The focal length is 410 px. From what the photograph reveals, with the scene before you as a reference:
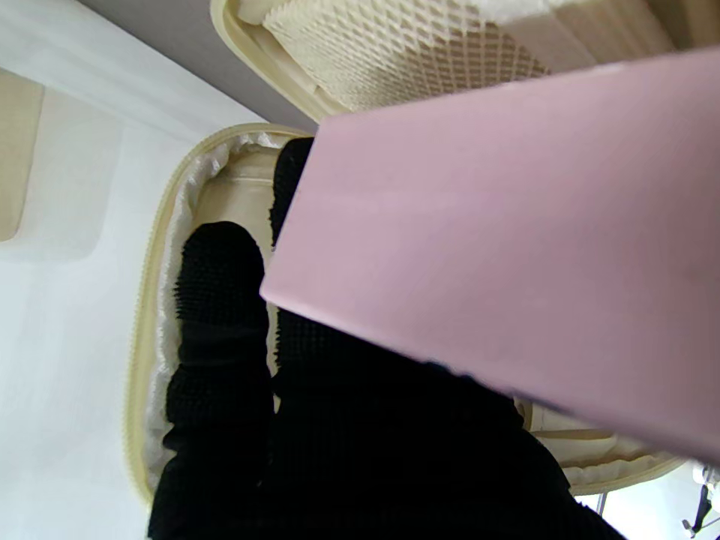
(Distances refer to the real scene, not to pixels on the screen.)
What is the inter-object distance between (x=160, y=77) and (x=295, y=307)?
0.344 meters

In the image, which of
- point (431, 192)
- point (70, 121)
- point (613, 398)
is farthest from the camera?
point (70, 121)

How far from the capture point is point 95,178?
1.071ft

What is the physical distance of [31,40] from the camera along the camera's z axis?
0.290m

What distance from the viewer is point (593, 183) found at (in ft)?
0.195

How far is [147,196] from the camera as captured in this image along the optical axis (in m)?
0.357

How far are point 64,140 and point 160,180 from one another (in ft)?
0.230

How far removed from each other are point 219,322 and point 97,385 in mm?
295

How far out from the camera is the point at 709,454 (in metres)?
0.044

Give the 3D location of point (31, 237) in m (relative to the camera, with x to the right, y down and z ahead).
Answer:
(-0.229, -0.023, 0.301)

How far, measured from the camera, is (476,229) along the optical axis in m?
0.071

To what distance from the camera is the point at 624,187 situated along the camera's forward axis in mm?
57

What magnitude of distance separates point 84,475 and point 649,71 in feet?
1.398

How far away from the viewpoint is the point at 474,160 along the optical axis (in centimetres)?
7.4

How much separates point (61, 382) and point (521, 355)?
364 mm

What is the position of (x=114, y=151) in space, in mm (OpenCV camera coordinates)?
(-193, -93, 334)

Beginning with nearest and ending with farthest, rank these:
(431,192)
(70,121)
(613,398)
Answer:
(613,398), (431,192), (70,121)

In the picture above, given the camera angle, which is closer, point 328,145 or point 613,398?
point 613,398

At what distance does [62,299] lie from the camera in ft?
1.038

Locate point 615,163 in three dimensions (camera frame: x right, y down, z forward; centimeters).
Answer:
(3.8, -1.6, 5.8)

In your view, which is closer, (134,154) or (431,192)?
(431,192)

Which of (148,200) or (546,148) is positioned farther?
(148,200)

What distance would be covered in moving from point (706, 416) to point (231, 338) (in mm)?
100
